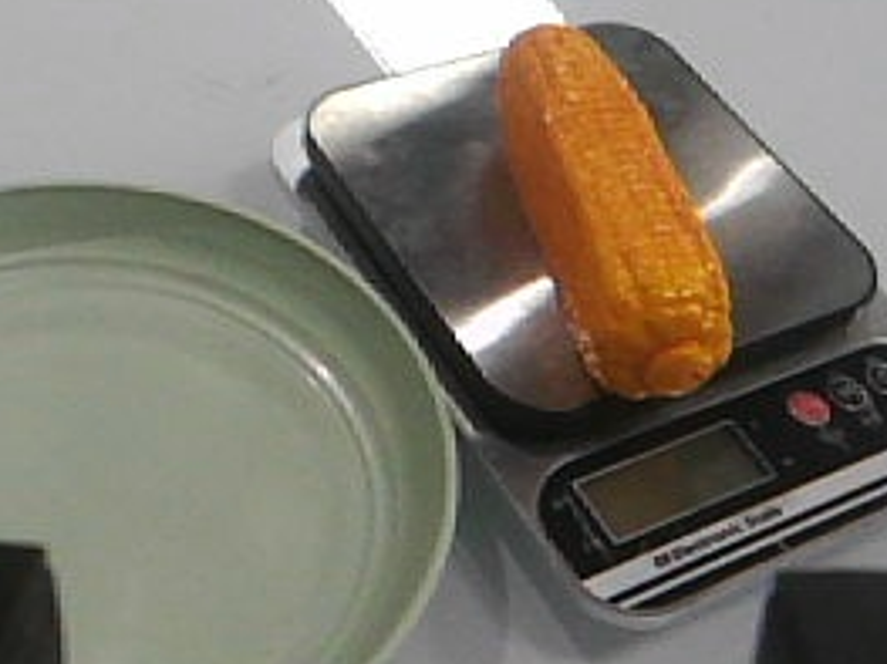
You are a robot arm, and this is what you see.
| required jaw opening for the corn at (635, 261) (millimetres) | 42 |
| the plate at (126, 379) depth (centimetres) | 46.5 |
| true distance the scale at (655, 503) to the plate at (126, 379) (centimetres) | 15.1 |
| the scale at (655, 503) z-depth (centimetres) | 43.7 |
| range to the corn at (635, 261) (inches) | 16.7 |
